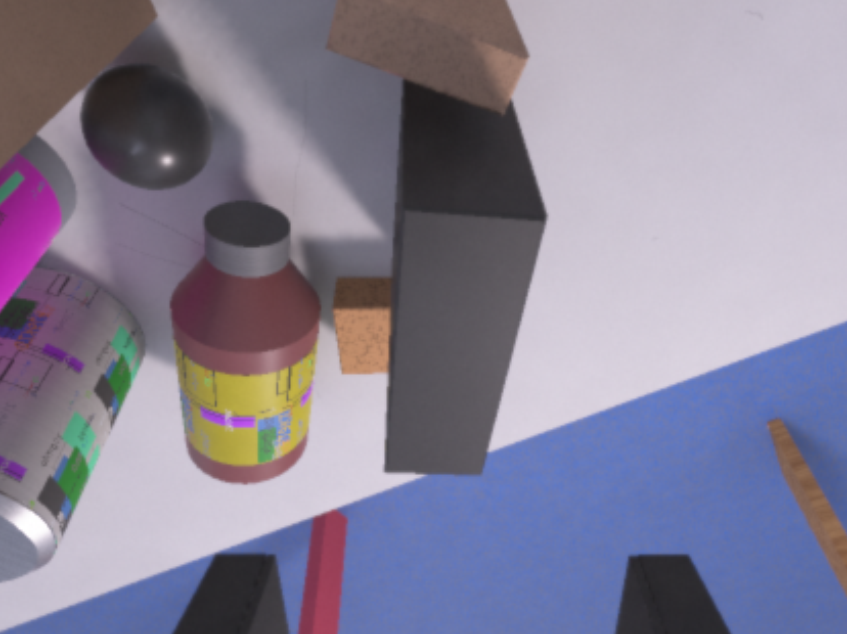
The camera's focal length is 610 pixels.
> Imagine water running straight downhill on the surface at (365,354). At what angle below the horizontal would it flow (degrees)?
0 deg
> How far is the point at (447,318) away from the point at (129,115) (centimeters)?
12.4 cm
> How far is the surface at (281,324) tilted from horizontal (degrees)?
51 deg
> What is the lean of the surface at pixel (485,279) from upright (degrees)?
90 deg
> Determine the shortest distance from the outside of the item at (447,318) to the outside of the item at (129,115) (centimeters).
6.3 cm
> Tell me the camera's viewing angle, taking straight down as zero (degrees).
41 deg
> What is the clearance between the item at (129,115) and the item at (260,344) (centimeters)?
1.2 cm
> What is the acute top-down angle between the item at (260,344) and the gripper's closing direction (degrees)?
77 deg
